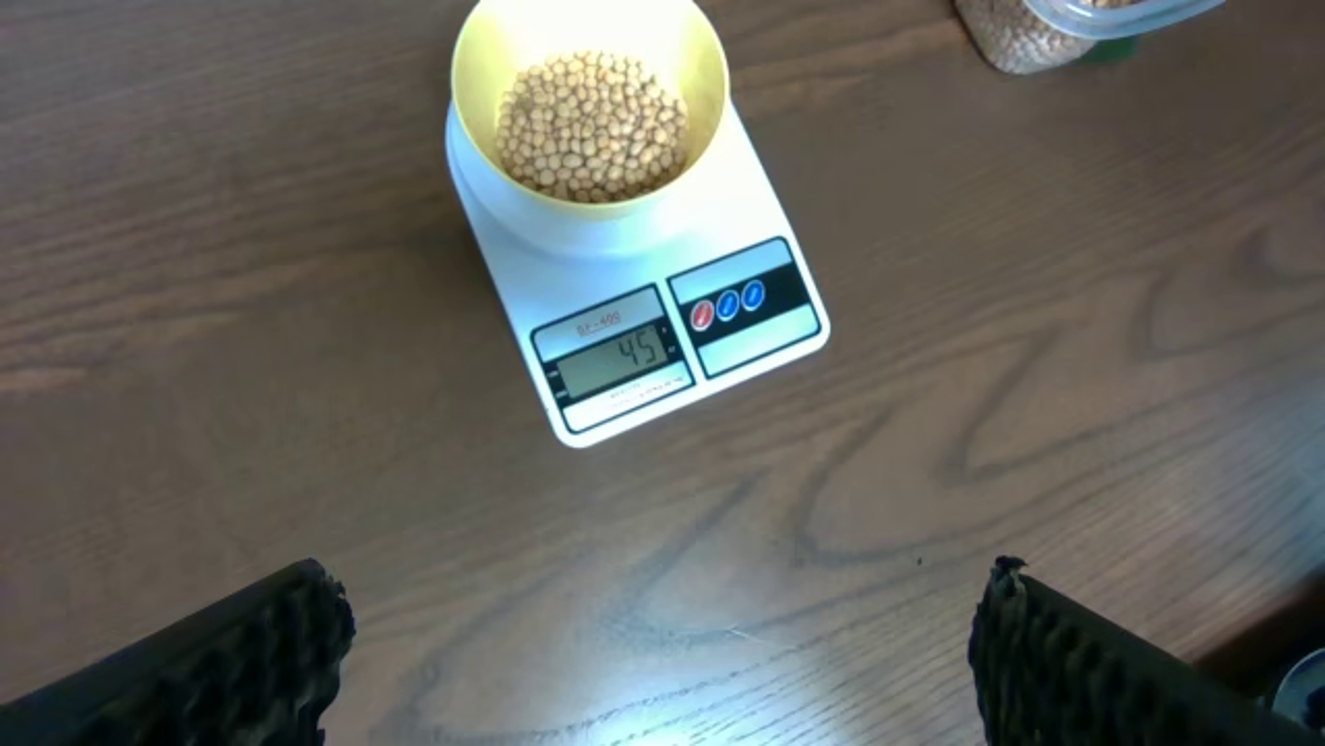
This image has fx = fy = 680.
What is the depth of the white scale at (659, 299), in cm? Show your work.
Physical span ~ 14.8 cm
Edges: (497, 285), (764, 178)
Span in the image = sqrt((764 - 497)**2 + (285 - 178)**2) = 288 px
Depth = focal length * physical span / span in the image = 680 * 14.8 / 288 = 34.9 cm
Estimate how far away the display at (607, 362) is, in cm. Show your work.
Physical span ~ 5.1 cm
Edges: (564, 379), (661, 342)
Span in the image = sqrt((661 - 564)**2 + (379 - 342)**2) = 104 px
Depth = focal length * physical span / span in the image = 680 * 5.1 / 104 = 33.3 cm
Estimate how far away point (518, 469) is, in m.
0.33
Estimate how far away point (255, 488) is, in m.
0.32
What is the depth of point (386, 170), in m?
0.35
